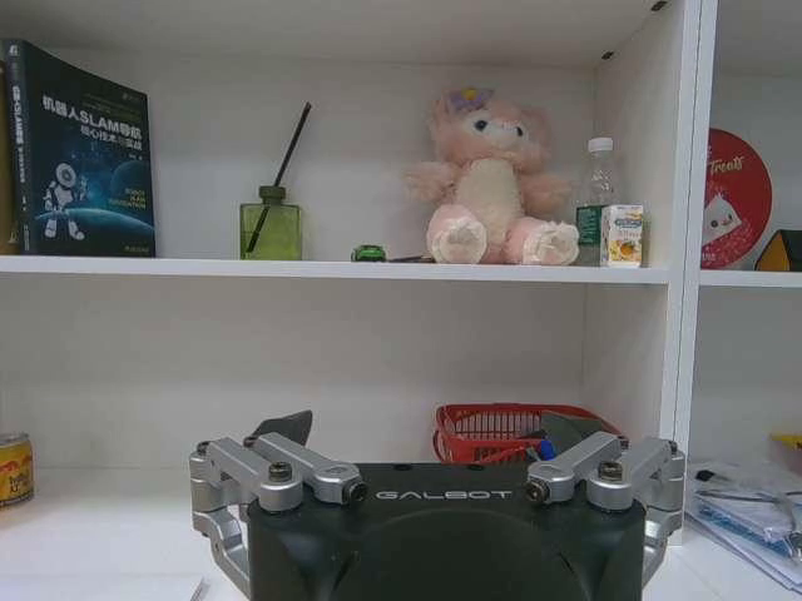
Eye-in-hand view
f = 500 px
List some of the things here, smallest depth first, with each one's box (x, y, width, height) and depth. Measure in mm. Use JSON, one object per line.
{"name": "small drink carton", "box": [600, 205, 43, 63], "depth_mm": 614}
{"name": "green toy car", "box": [351, 244, 36, 18], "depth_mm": 626}
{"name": "clear plastic bag", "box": [687, 462, 115, 98], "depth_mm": 632}
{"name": "dark blue book", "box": [4, 40, 151, 217], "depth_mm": 654}
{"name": "clear plastic bottle", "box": [575, 138, 47, 129], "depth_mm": 664}
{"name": "pink plush toy", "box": [406, 88, 172, 177], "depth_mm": 683}
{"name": "green glass bottle", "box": [239, 185, 63, 75], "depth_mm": 753}
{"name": "red plastic basket", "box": [434, 403, 186, 62], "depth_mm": 808}

